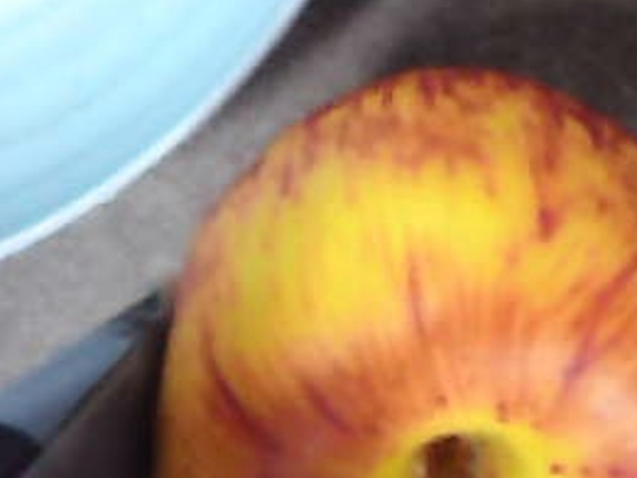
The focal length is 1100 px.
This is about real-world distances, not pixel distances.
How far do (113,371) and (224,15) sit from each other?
52 mm

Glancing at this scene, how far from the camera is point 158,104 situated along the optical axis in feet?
0.474

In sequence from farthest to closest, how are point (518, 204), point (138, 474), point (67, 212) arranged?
point (67, 212) > point (138, 474) > point (518, 204)

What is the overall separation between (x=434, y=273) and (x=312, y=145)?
20 millimetres

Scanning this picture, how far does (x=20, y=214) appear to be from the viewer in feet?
0.487

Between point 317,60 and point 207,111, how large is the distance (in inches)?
1.09

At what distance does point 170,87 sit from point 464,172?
0.185 ft

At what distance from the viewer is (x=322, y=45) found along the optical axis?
159 mm

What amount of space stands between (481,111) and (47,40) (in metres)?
0.074

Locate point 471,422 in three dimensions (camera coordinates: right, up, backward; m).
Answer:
(0.014, -0.016, -0.100)

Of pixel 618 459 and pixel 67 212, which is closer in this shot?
pixel 618 459

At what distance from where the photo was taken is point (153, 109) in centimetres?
14.5

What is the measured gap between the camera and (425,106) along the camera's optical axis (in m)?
0.106

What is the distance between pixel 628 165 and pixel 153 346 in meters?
0.052

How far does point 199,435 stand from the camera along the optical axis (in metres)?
0.106

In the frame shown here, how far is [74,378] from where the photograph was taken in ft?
0.360

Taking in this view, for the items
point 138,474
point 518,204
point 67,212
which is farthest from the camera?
point 67,212

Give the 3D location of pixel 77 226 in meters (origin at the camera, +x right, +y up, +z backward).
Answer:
(-0.036, 0.002, -0.174)

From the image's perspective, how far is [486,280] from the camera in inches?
3.79

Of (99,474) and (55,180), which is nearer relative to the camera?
(99,474)

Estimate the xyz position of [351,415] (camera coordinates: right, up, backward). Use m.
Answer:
(0.003, -0.015, -0.100)

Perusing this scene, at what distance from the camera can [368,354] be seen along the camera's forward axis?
0.098m

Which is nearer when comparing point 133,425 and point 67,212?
point 133,425
